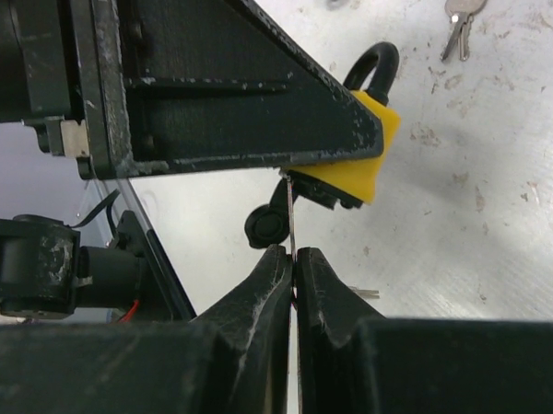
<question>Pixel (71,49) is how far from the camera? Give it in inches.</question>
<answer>Somewhere near 4in.</answer>
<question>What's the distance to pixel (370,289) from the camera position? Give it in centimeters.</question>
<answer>23cm, roughly.</answer>
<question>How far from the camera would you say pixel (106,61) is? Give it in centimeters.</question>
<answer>The camera is 10cm from pixel (106,61).</answer>
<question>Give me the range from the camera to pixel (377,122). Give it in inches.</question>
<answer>Estimated at 5in.</answer>
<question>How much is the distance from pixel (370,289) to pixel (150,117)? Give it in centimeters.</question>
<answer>Just about 16cm.</answer>
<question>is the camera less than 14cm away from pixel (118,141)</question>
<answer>Yes</answer>
